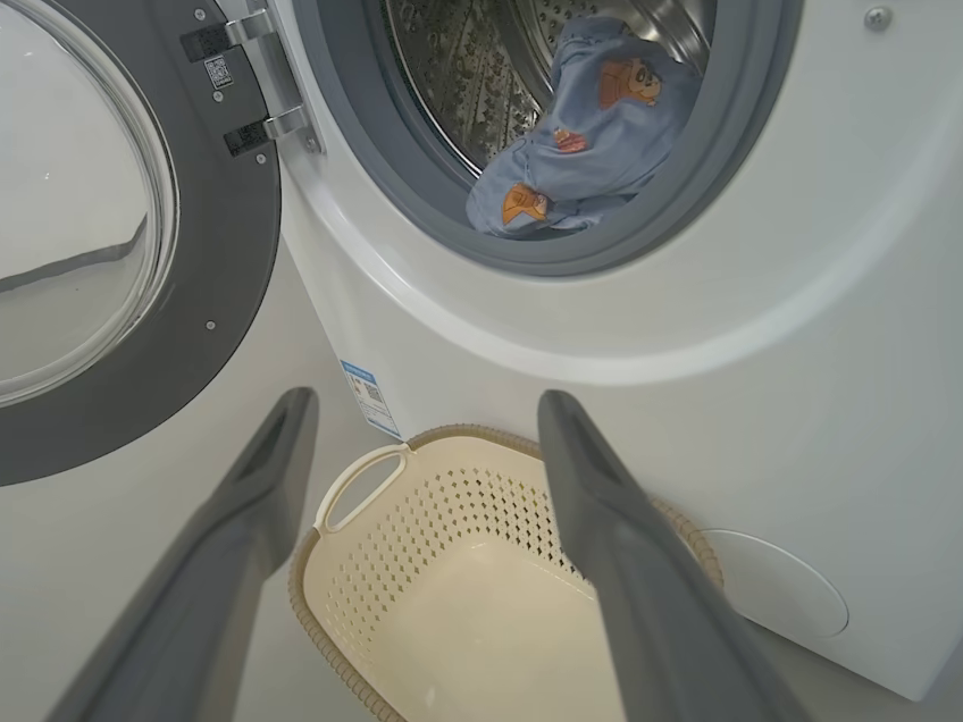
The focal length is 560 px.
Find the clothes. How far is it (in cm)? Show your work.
Location: (583, 158)
Endpoints: (535, 233), (645, 40)
Size in the image = √((645 − 535)² + (233 − 40)²) = 222 px
Real size ≈ 14.5 cm
Distance from the camera = focal length × real size ÷ size in the image = 560 × 14.5 ÷ 222 = 36.6 cm
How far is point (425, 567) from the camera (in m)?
0.57
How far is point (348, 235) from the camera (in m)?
0.53
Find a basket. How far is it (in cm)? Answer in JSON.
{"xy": [368, 476], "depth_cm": 51.6}
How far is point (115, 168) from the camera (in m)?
0.41
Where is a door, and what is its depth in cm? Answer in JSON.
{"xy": [219, 283], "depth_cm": 48.4}
